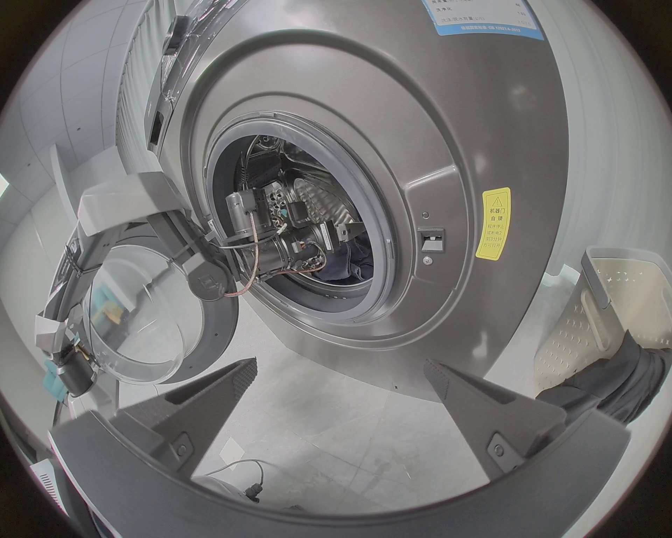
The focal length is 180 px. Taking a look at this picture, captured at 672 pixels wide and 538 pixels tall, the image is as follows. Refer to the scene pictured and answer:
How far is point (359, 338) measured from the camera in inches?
12.06

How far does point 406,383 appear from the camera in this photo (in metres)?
0.346

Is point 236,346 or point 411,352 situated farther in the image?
point 236,346

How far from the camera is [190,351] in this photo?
1.119 feet

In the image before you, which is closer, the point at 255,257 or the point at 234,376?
the point at 234,376

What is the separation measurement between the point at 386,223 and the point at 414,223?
24 millimetres

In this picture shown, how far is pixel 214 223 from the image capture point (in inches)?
12.19

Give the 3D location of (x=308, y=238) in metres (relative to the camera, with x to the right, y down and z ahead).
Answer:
(-0.041, -0.044, 0.265)

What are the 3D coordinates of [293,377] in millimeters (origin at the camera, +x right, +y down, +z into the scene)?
(-147, 376, 564)

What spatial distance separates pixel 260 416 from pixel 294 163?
31.55 inches

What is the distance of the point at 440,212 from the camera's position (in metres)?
0.122

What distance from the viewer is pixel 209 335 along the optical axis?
1.203 feet

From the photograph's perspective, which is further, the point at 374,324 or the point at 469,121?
the point at 374,324

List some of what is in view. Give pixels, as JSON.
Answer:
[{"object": "cream laundry basket", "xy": [630, 294]}]

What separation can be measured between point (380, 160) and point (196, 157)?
0.953 feet

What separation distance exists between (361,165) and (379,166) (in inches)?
0.59

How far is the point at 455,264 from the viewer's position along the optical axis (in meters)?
0.140

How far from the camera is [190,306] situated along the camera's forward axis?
12.50 inches
